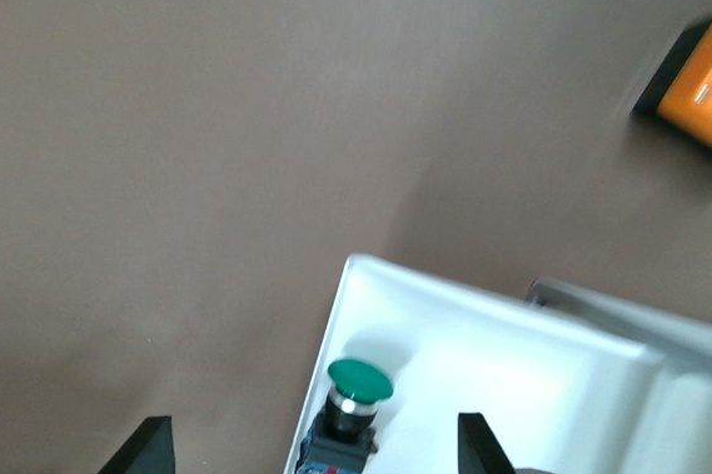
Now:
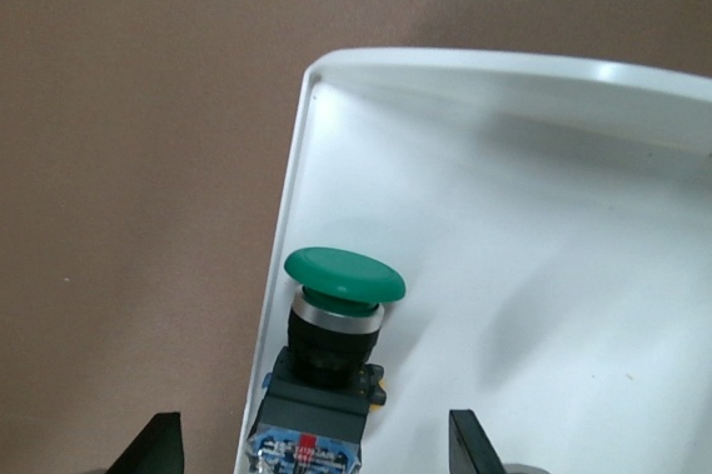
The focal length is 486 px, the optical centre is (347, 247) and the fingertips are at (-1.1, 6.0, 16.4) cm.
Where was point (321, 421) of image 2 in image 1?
[340, 460]
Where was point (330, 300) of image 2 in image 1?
[351, 394]
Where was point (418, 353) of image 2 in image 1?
[396, 422]
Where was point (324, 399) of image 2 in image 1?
[343, 448]
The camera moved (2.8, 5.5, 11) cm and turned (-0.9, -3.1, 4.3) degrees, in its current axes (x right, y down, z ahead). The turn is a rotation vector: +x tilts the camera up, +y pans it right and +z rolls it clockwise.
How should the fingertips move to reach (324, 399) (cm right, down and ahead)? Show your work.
Match in image 1: (343, 448)
Lens distortion: small
With the camera's turn undone = (343, 448) rotated by (0.9, 3.1, -4.3) degrees = (384, 438)
Disparity in x = 384 - 324 = 60 px
Pixels from centre = 384 - 347 = 37 px
Depth = (focal length * move right - pixels from centre * move ahead) / disparity = (486 * 2.8 - 37 * 11) / 60 = (1360.8 - 407) / 60 = 953.8 / 60 = 15.9 cm
Right of the camera = (x - centre x) * depth / focal length = (324 - 347) * 15.9 / 486 = -0.8 cm
Down from the camera = (y - centre y) * depth / focal length = (399 - 247) * 15.9 / 486 = 5.0 cm
From the fingertips = (right, down, depth) - fingertips = (-0.8, 5.0, 15.9) - (-1.1, 6.0, 16.4) = (0.3, -1.0, -0.5) cm
Between the fingers? maybe
